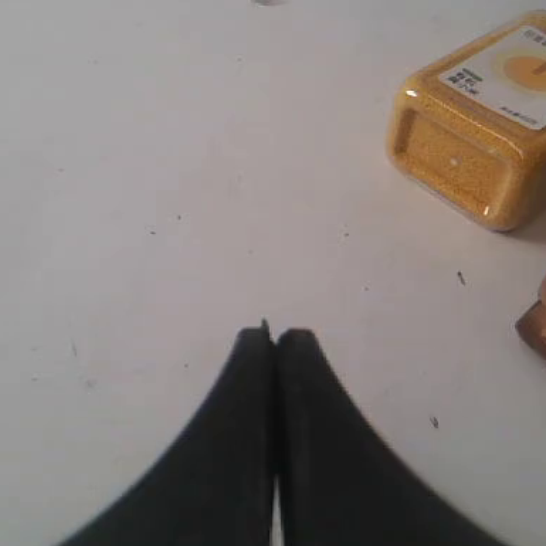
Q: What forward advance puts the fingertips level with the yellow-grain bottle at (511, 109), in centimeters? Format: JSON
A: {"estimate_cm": 22.5}
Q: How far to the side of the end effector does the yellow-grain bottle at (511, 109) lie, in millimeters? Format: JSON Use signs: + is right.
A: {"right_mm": 114}
